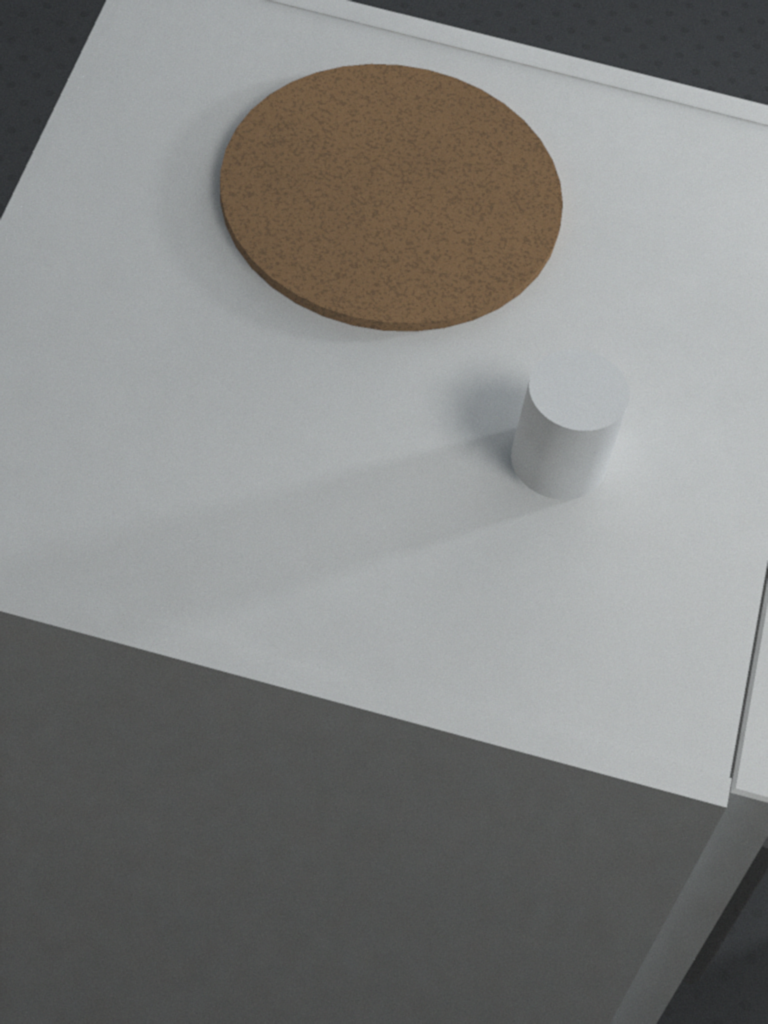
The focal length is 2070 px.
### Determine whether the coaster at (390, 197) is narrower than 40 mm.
no

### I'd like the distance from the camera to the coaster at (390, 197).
612 mm

